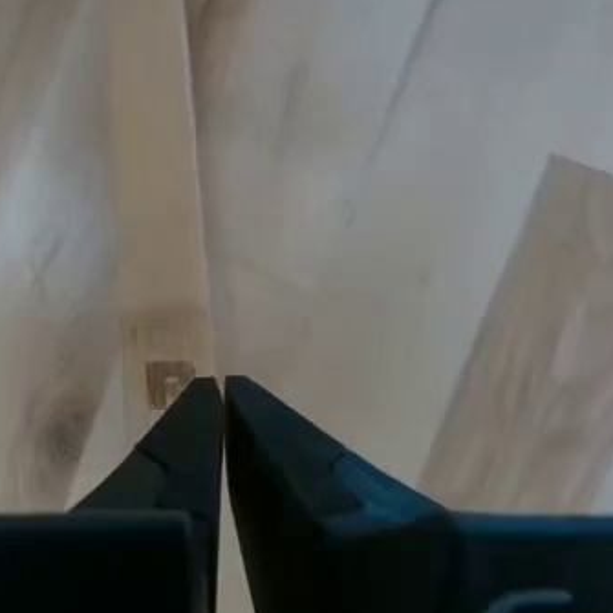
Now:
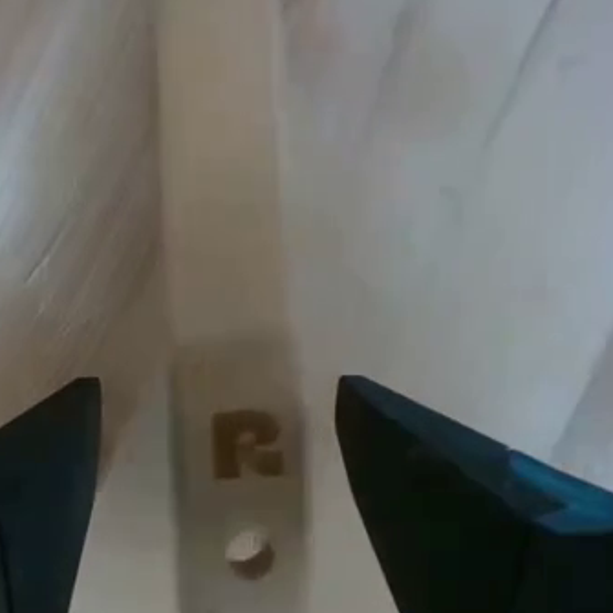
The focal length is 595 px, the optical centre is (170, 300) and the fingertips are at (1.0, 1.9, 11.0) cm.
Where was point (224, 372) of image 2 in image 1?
[153, 334]
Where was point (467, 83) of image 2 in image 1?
[349, 116]
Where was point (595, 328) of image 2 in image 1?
[473, 306]
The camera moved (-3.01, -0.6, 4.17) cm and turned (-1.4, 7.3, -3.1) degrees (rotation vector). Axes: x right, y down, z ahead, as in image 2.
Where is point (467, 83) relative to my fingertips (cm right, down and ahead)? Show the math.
In image 1: (349, 116)
Lens distortion: small
Corrected for the turn = (349, 116) rotated by (1.4, -7.3, 3.1) degrees = (280, 114)
Disparity in x = 280 - 467 = -187 px
Pixels from centre = 280 - 170 = 110 px
Depth = (focal length * move right - pixels from centre * move ahead) / disparity = (595 * (-3.01) - 110 * 4.17) / (-187) = (-1790.95 - 458.7) / (-187) = -2249.65 / (-187) = 12.0 cm
Right of the camera = (x - centre x) * depth / focal length = (467 - 170) * 12.0 / 595 = 6.0 cm
Down from the camera = (y - centre y) * depth / focal length = (83 - 300) * 12.0 / 595 = -4.4 cm
From the fingertips = (right, down, depth) - fingertips = (6.0, -4.4, 12.0) - (1.0, 1.9, 11.0) = (5.0, -6.3, 1.0) cm
Between the fingers? no
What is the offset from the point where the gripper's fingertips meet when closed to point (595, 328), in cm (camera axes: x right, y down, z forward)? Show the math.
In image 1: (473, 306)
Lens distortion: small
Corrected for the turn = (473, 306) rotated by (1.4, -7.3, 3.1) degrees = (383, 305)
Disparity in x = 383 - 595 = -212 px
Pixels from centre = 383 - 170 = 213 px
Depth = (focal length * move right - pixels from centre * move ahead) / disparity = (595 * (-3.01) - 213 * 4.17) / (-212) = (-1790.95 - 888.21) / (-212) = -2679.16 / (-212) = 12.6 cm
Right of the camera = (x - centre x) * depth / focal length = (595 - 170) * 12.6 / 595 = 9.0 cm
Down from the camera = (y - centre y) * depth / focal length = (328 - 300) * 12.6 / 595 = 0.6 cm
From the fingertips = (right, down, depth) - fingertips = (9.0, 0.6, 12.6) - (1.0, 1.9, 11.0) = (8.0, -1.3, 1.6) cm
Between the fingers? no
